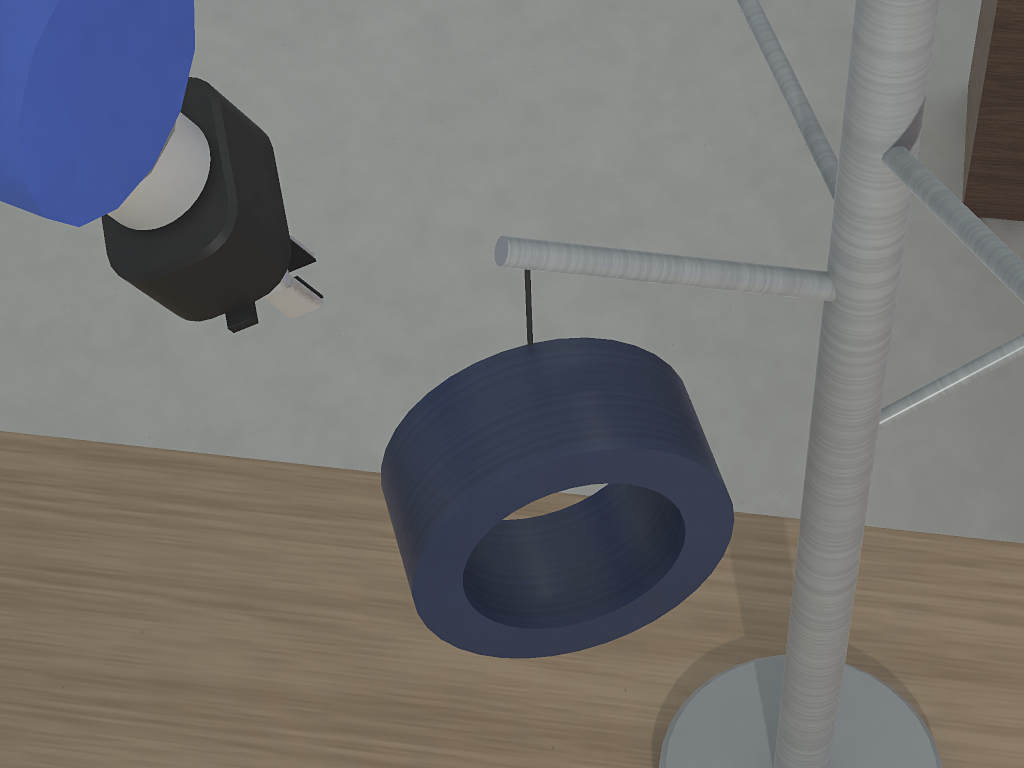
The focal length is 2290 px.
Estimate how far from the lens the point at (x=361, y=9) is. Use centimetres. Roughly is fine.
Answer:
Along the camera's viewing axis, the point at (x=361, y=9) is 274 cm out.
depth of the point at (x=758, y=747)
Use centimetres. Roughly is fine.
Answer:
The picture puts the point at (x=758, y=747) at a depth of 101 cm.
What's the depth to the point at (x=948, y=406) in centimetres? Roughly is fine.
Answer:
The camera is separated from the point at (x=948, y=406) by 232 cm.
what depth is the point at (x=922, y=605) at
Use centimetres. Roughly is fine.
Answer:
The point at (x=922, y=605) appears at a camera distance of 107 cm.
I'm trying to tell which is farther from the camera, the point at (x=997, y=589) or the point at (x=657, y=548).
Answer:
Depth comparison of the point at (x=997, y=589) and the point at (x=657, y=548): the farther is the point at (x=997, y=589).
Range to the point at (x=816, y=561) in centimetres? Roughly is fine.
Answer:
In camera coordinates, the point at (x=816, y=561) has a depth of 86 cm.
